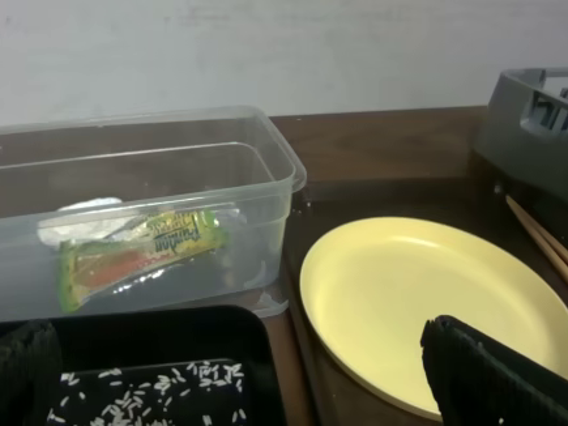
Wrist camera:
Euclidean distance to the yellow plate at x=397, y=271 from fingertips - 29 cm
